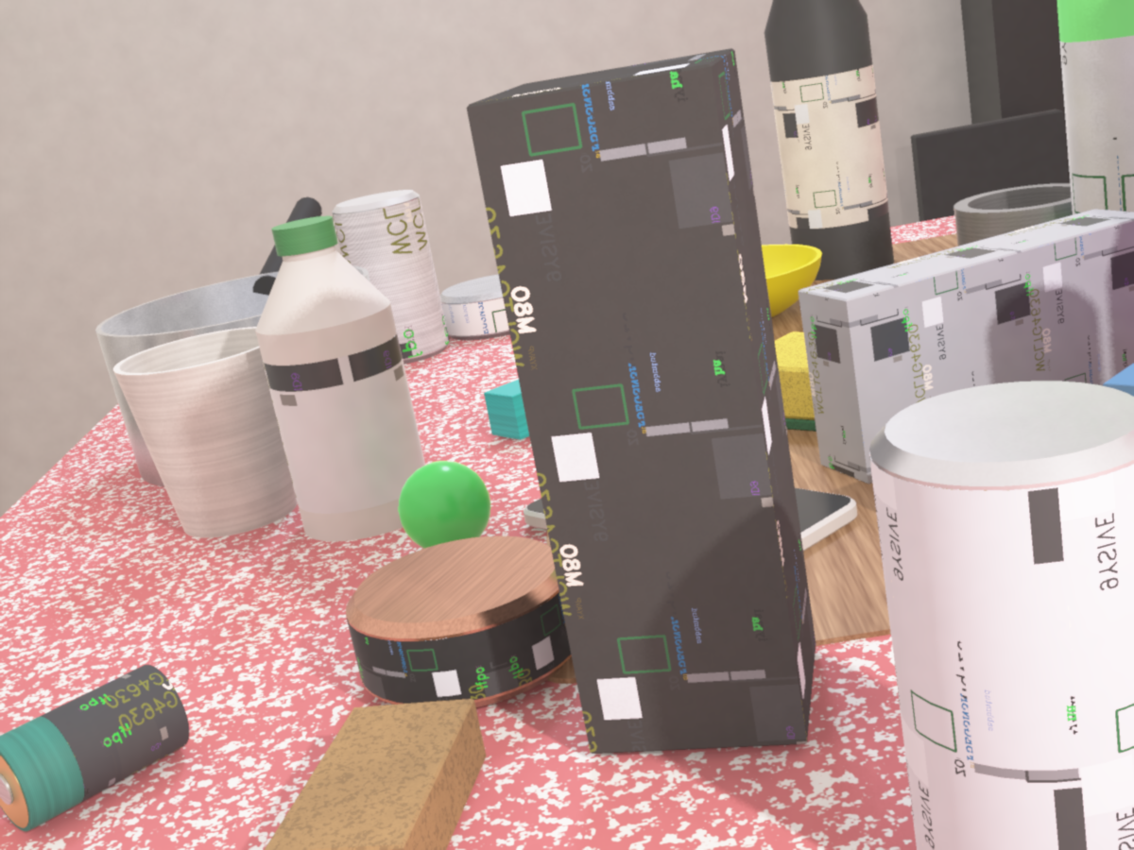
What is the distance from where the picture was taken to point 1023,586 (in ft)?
0.997

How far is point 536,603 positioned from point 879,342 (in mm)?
221

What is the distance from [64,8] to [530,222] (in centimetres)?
304.4

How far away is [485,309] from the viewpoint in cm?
106.9

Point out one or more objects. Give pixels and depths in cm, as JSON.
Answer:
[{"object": "battery", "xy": [89, 745], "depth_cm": 47.2}]

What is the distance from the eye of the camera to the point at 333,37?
319.8cm

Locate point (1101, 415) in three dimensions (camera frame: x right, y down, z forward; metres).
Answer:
(0.121, -0.002, 0.318)

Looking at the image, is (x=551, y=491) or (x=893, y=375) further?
(x=893, y=375)

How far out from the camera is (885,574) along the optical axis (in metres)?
0.337

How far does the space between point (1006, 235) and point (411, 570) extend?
1.123 ft

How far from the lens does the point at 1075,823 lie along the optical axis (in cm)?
31.9

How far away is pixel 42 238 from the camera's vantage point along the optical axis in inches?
126.72

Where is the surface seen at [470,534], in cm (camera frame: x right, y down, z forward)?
(-4.4, 5.0, 63.7)

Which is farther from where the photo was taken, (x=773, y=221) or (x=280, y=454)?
(x=773, y=221)

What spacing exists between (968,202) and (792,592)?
0.638 m

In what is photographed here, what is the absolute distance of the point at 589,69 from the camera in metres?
3.300

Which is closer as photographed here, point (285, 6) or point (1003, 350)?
point (1003, 350)

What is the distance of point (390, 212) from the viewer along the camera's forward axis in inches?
39.90
